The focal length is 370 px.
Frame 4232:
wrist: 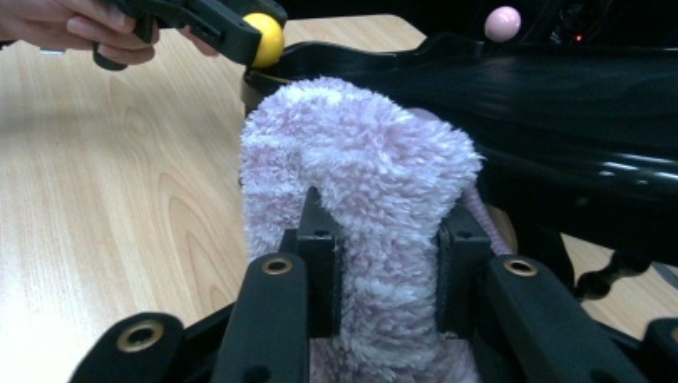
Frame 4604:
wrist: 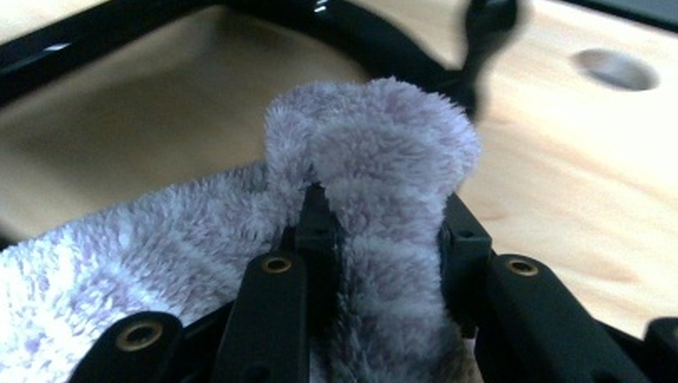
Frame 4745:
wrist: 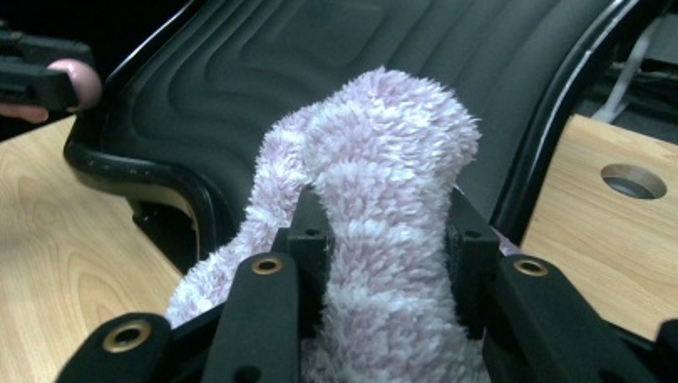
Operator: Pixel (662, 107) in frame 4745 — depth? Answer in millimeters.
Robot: 1466
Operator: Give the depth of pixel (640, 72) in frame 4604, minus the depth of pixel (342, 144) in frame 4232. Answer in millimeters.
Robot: 142
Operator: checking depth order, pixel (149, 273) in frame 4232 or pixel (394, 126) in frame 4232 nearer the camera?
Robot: pixel (394, 126) in frame 4232
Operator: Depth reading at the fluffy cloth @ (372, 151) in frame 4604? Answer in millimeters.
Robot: 97
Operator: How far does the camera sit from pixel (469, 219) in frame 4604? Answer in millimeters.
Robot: 84
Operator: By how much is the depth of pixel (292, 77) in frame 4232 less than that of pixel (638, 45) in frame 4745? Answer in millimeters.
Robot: 1016
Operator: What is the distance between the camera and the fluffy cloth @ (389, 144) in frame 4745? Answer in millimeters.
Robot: 90
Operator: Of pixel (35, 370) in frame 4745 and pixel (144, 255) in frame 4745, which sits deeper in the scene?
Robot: pixel (144, 255) in frame 4745
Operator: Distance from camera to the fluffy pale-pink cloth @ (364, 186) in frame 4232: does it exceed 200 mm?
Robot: no
